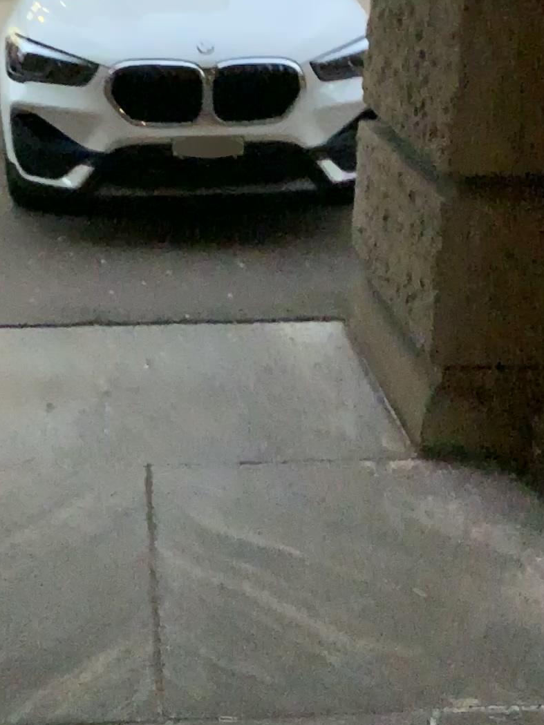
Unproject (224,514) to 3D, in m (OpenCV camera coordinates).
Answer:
(-0.12, 0.37, 2.73)

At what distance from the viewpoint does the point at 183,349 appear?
3.72m

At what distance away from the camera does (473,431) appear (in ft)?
9.92

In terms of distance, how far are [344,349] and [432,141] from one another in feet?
3.54

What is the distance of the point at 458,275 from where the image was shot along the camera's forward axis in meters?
2.83

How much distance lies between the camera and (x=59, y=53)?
4.62 m

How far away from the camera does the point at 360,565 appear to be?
2.55m

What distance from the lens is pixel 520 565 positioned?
8.49 feet

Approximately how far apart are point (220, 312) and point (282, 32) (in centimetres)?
140

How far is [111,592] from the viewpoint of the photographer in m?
2.42

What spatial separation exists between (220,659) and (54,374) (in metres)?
1.49

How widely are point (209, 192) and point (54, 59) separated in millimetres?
903

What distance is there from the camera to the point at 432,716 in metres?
2.11

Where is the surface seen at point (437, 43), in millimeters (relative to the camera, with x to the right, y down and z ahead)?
(420, -807, 2761)

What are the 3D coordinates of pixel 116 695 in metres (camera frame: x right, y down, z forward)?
(-0.29, 0.62, 2.12)

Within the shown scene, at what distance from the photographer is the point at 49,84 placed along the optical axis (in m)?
4.65
